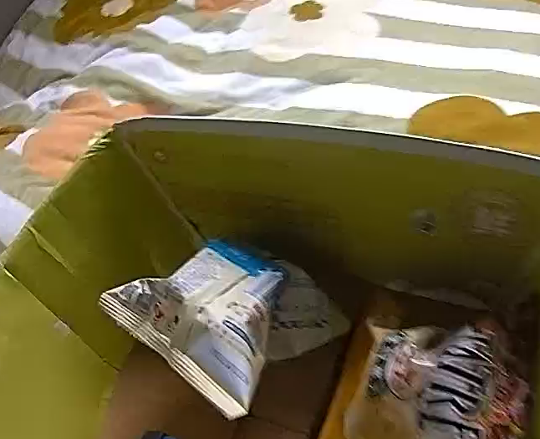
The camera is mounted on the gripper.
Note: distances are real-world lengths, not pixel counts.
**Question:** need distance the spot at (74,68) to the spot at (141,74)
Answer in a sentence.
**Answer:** In the real scene, the spot at (74,68) and the spot at (141,74) are separated by 0.166 m, point to point.

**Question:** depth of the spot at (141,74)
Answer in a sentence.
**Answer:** The spot at (141,74) lies at roughly 0.930 m from the camera.

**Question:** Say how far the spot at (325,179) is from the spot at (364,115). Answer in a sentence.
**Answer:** distance from the spot at (325,179) to the spot at (364,115) is roughly 0.506 m

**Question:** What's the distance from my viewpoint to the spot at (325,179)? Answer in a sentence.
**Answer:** From where the picture was taken, the spot at (325,179) is about 0.283 m away.

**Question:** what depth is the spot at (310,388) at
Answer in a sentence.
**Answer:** The spot at (310,388) lies at roughly 0.301 m from the camera.

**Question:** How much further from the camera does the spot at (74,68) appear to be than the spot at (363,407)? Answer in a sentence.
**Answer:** From the camera, the spot at (74,68) is more distant than the spot at (363,407) by 0.740 m.

